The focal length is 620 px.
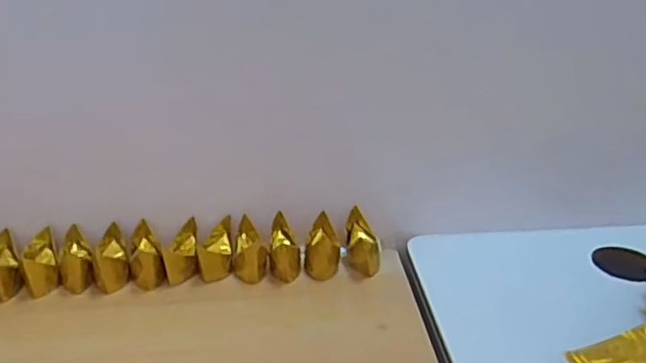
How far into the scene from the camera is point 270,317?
532 mm

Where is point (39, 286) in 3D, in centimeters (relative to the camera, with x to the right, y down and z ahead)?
(-25.8, 9.6, 56.3)

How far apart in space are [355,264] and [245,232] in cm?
11.0

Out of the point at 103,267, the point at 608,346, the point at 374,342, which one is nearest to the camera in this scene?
the point at 608,346

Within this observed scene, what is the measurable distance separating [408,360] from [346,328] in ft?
0.202

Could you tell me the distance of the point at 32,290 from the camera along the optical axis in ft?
1.840

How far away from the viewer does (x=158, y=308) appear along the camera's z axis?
55.2cm

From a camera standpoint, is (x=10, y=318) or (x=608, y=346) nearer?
(x=608, y=346)

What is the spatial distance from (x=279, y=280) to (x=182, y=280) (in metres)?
0.091

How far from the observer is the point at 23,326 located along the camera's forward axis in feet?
1.768

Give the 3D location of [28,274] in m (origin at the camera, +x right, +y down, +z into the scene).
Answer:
(-0.266, 0.084, 0.558)

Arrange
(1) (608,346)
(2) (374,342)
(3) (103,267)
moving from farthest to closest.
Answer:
(3) (103,267) > (2) (374,342) > (1) (608,346)

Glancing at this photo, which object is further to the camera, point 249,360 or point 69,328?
point 69,328

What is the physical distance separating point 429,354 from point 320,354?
8.6cm

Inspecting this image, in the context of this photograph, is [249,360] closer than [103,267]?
Yes

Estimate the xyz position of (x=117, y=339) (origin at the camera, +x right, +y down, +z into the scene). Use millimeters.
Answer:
(-173, 133, 521)

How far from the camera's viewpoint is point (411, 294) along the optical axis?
1.837 ft

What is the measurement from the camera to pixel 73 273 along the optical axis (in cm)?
55.9

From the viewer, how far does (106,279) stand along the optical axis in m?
0.560

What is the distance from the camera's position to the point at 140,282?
0.571 m

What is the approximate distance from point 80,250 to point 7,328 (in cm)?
9.2

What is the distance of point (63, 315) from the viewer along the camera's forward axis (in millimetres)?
549

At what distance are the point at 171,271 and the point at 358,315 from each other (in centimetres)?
17.8
